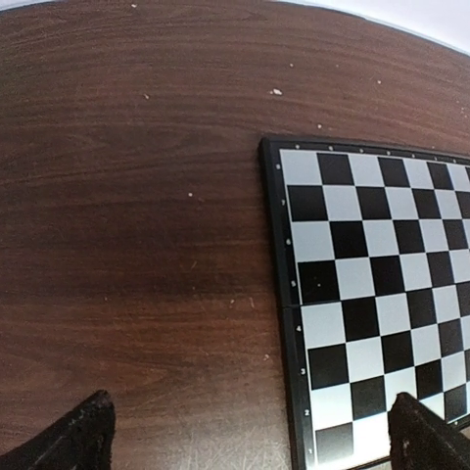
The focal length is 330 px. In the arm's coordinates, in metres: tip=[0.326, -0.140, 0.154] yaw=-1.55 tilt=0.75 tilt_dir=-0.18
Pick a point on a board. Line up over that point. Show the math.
Board: at (396, 293)
Going straight down, the gripper lands at: (215, 375)
Offset right in the image ≈ 0.144 m
Offset up in the image ≈ 0.062 m
Image right, in the arm's axes = (cos(yaw), sin(yaw)) = (cos(-1.55), sin(-1.55)) = (0.021, -1.000)
Image up, in the arm's axes = (-sin(yaw), cos(yaw)) = (1.000, 0.021)
Move = offset right · image right + offset up · image up = 0.144 · (0.021, -1.000) + 0.062 · (1.000, 0.021) = (0.065, -0.143) m
Target = tip + move = (0.326, -0.140) + (0.065, -0.143) = (0.391, -0.283) m
Length of the move = √(0.065² + (-0.143)²) = 0.157 m
Already lined up (within 0.02 m)? 0.157 ≥ 0.02, so no
